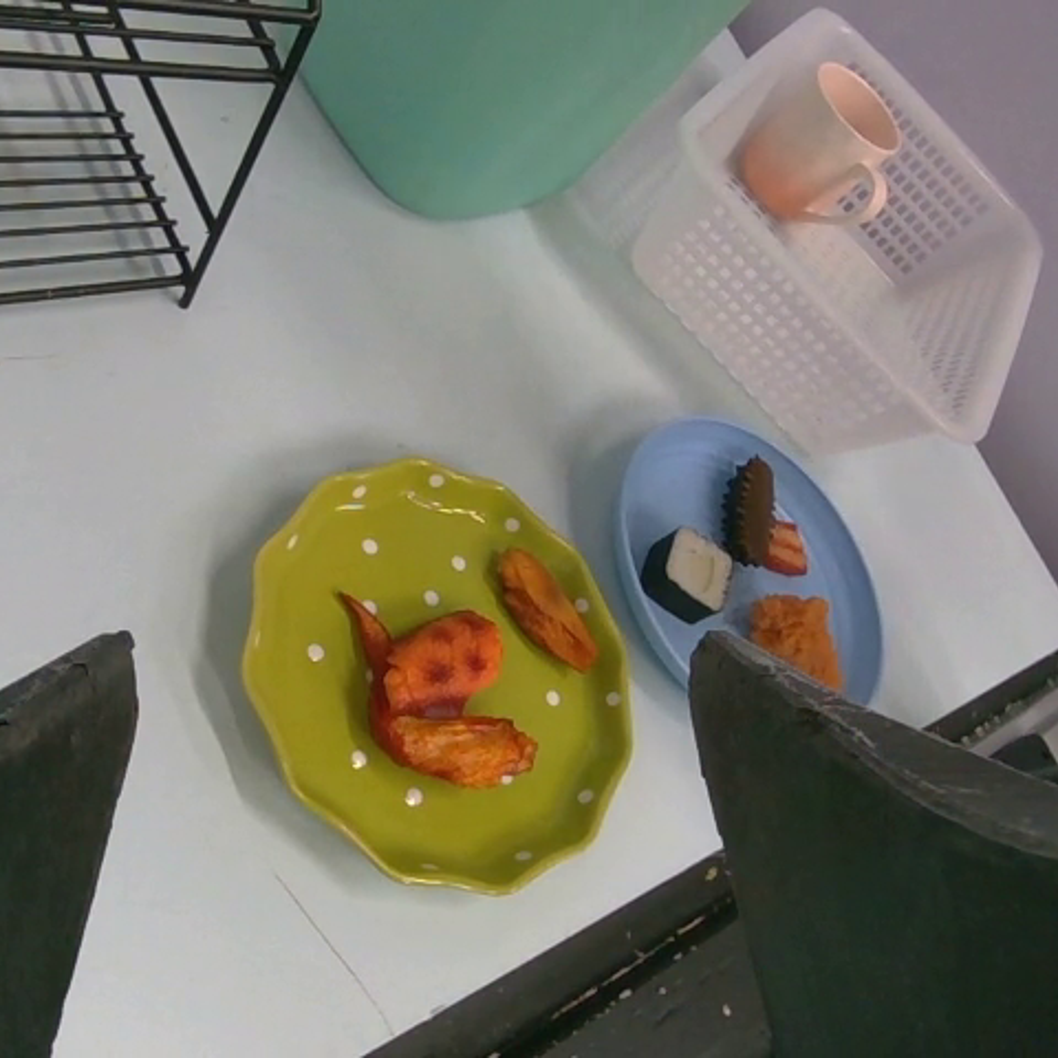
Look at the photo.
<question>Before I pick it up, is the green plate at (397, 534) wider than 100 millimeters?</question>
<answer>yes</answer>
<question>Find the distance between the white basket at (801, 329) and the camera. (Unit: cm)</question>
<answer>about 56.2 centimeters</answer>
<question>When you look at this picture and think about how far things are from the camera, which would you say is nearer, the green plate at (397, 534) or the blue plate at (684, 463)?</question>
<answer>the green plate</answer>
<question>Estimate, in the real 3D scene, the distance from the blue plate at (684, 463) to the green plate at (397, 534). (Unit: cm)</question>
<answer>about 21.1 centimeters</answer>
